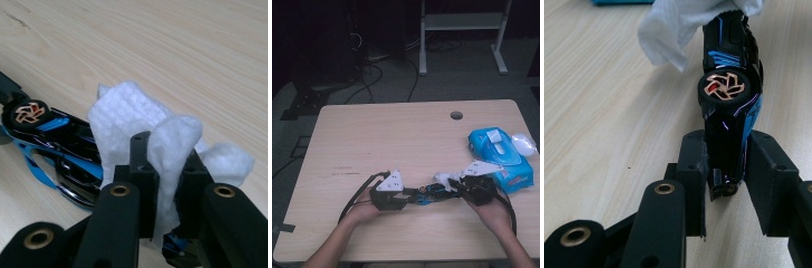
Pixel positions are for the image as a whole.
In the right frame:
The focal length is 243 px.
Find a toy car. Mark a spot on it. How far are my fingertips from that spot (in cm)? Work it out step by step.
Where the fingertips would meet: at (725, 150), depth: about 11.4 cm
Toy car: at (729, 105), depth: about 8.0 cm
Ahead = object depth - fingertip depth = 8.0 - 11.4 = -3.4 cm
Right of the fingertips: about -0.2 cm
Down from the fingertips: about -1.7 cm
Total distance = sqrt(ahead^2 + right^2 + down^2) = sqrt((-3.4)^2 + (-0.2)^2 + (-1.7)^2) = 3.8 cm
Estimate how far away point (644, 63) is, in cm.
21.7
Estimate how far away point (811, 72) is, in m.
0.202
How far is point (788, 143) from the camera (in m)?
0.160
